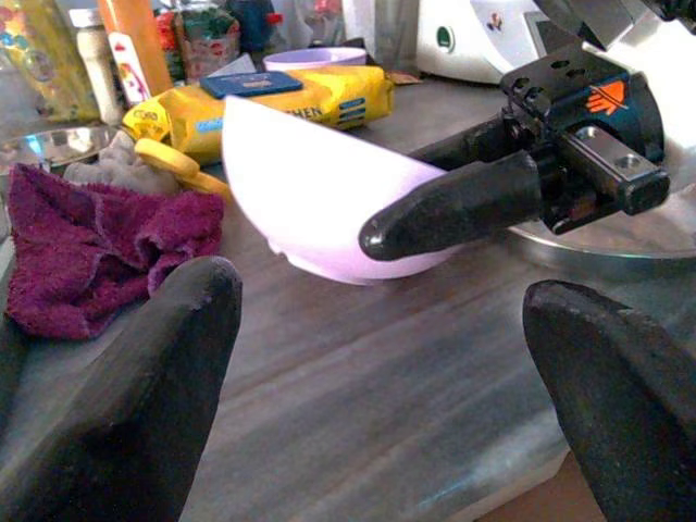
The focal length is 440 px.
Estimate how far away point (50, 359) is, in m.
0.20
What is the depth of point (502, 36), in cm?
53.9
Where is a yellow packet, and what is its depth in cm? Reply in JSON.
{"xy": [339, 97], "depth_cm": 42.0}
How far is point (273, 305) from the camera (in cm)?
22.7
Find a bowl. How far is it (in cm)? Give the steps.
Position in the image: (353, 53)
Opposite edges: (263, 61), (365, 54)
Apparent size = √((365 - 263)² + (61 - 54)²) = 102 px
True size ≈ 13.3 cm
Depth = focal length × true size / apparent size = 440 × 13.3 / 102 = 57.4 cm
